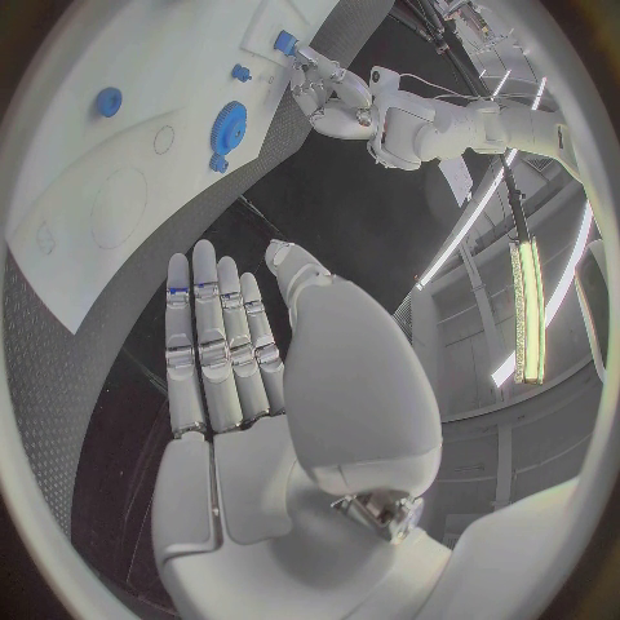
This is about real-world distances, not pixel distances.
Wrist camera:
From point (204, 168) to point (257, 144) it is 14.2 centimetres.
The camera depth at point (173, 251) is 22.0 centimetres.
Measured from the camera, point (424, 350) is 173.7 centimetres away.
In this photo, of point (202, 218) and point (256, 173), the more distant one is point (256, 173).
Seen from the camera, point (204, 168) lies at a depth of 17.8 centimetres.
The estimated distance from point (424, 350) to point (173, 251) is 227.7 centimetres.
